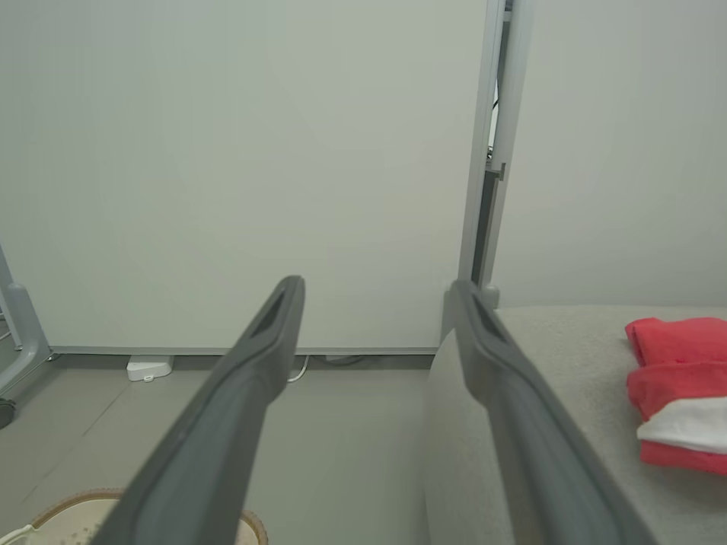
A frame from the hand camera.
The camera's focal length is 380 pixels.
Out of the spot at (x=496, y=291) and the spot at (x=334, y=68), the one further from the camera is the spot at (x=496, y=291).
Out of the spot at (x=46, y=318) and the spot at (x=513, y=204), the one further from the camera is the spot at (x=46, y=318).
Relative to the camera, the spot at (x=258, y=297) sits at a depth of 82.9 centimeters.
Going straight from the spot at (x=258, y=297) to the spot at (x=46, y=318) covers 50.2 centimeters.
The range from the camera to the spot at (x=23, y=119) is 68.8 centimeters.
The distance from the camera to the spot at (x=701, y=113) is 63.7 centimeters.
